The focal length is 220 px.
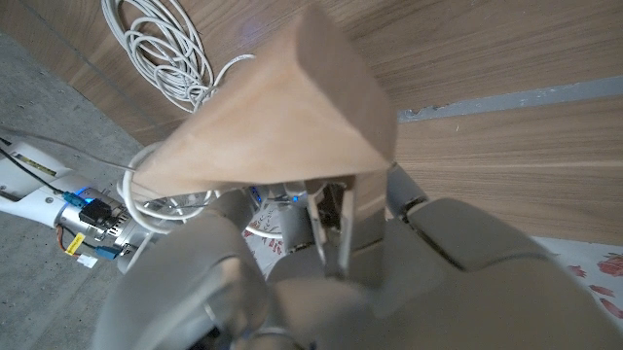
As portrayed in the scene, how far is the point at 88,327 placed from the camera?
2.134 ft

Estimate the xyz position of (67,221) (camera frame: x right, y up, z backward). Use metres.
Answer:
(-0.328, -0.051, -0.297)

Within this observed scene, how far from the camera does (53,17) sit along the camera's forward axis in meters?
0.423

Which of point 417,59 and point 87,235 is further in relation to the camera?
point 87,235

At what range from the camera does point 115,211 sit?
32.2 cm

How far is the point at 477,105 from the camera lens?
0.812 ft

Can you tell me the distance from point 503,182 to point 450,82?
175 millimetres

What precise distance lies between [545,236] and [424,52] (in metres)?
0.363

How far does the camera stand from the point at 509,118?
0.803ft

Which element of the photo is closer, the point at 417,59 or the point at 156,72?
the point at 417,59

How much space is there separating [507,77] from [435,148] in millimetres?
109

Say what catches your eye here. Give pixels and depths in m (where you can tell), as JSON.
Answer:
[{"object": "bar", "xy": [282, 122]}, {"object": "coil", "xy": [160, 49], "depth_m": 0.355}]

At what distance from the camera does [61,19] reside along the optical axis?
0.418 m

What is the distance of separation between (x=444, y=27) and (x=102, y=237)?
48.7 centimetres

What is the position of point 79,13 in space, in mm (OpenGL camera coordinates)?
(-406, 275, -387)

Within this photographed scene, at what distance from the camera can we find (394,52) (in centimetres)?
23.9

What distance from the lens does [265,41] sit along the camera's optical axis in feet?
0.947

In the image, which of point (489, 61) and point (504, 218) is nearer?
point (489, 61)
